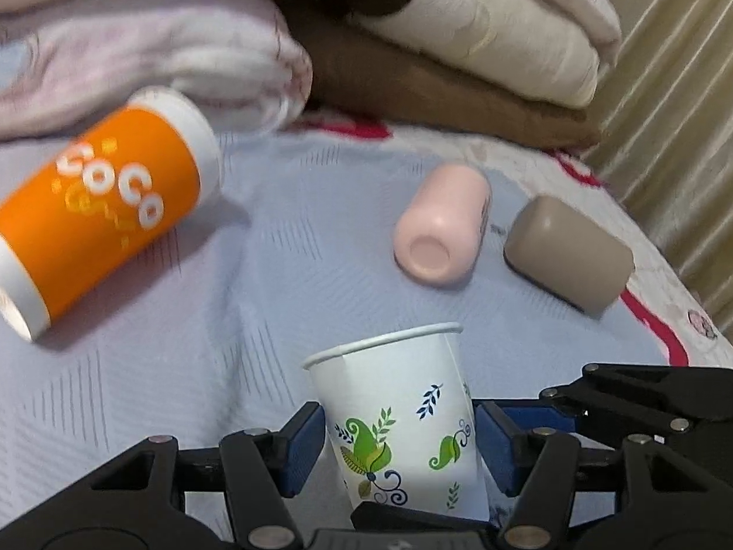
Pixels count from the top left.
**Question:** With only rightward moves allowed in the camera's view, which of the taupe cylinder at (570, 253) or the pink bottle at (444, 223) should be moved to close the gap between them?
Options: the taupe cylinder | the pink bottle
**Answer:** the pink bottle

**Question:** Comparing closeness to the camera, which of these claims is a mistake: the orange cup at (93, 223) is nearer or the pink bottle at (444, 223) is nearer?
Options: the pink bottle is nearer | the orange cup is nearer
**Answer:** the pink bottle is nearer

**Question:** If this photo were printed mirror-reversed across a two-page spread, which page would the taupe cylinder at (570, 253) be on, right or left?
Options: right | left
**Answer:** left

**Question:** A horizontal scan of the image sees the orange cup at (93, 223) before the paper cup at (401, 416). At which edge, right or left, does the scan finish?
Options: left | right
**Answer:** right

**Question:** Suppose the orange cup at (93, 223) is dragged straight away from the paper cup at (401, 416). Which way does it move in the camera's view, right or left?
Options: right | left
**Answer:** left

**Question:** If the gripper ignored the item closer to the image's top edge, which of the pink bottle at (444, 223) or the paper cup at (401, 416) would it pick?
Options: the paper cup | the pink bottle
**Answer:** the paper cup

